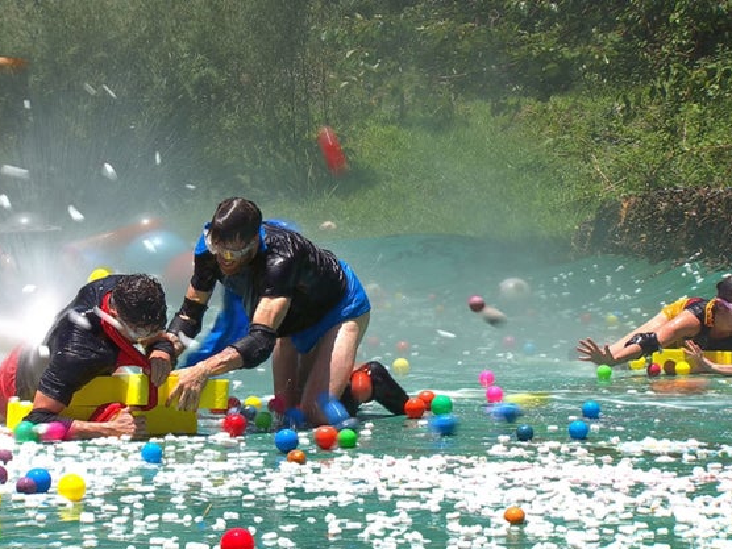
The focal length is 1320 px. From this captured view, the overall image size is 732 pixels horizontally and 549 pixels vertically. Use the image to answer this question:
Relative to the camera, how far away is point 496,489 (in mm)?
6262

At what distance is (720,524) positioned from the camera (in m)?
5.43

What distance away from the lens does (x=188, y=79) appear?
31105 millimetres

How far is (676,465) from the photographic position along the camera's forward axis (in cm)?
688

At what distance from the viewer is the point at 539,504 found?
5846 millimetres

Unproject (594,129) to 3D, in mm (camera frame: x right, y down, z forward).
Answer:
(4081, -2588, 23727)

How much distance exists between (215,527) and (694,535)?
195 centimetres

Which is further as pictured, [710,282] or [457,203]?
[457,203]

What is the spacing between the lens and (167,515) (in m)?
5.68

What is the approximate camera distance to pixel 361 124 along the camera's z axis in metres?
31.5

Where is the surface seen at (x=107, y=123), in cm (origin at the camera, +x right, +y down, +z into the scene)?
(-609, -356, 3111)

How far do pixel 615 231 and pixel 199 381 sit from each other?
13800 mm

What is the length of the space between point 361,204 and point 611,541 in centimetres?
2475

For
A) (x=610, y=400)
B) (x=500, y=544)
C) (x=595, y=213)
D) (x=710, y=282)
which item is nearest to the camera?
(x=500, y=544)

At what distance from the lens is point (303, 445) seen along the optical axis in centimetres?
784

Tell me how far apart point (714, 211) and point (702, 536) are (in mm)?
12618

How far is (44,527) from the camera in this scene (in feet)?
18.2

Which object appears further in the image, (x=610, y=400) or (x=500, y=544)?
(x=610, y=400)

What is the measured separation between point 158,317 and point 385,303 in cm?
1220

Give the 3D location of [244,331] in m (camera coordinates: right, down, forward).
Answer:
(-0.81, 0.38, 8.77)

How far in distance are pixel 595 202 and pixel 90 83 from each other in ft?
43.6

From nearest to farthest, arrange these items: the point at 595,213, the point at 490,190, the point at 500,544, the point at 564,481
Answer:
the point at 500,544, the point at 564,481, the point at 595,213, the point at 490,190

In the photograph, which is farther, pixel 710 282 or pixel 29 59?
pixel 29 59
